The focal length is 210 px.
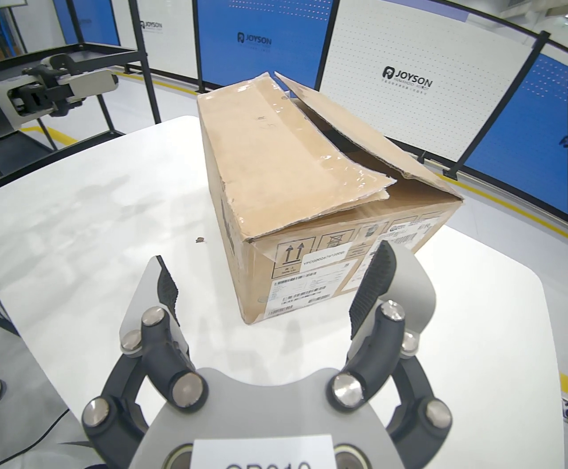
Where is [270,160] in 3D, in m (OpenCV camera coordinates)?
(-0.008, -0.073, 0.203)

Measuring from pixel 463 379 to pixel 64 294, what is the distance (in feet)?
1.756

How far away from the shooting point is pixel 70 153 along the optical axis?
83.0cm

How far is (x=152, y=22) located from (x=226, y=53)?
0.983 meters

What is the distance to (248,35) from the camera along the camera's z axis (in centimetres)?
194.3

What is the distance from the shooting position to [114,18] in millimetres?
2176

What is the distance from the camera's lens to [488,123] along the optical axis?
5.095 ft

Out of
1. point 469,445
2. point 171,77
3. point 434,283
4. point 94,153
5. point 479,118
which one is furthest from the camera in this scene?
point 171,77

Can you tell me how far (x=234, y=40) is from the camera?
2024mm

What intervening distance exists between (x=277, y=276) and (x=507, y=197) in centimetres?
259.1

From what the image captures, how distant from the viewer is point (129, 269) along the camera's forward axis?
309 mm

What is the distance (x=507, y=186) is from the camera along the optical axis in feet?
5.678

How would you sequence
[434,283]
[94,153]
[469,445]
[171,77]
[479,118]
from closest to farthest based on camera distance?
[469,445]
[434,283]
[94,153]
[479,118]
[171,77]

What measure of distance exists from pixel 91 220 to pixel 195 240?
186 mm

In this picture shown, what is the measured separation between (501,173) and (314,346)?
245.0 cm

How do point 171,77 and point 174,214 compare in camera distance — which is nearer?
point 174,214

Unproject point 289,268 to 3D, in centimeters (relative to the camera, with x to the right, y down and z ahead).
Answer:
(1.0, 2.9, 20.1)

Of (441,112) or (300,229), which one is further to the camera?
(441,112)

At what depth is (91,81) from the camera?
0.206m

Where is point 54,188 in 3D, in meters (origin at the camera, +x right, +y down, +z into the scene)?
(-0.439, -0.101, 0.396)

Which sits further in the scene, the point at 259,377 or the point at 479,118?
the point at 479,118

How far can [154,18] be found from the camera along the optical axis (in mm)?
2119

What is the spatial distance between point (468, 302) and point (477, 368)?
10.3cm
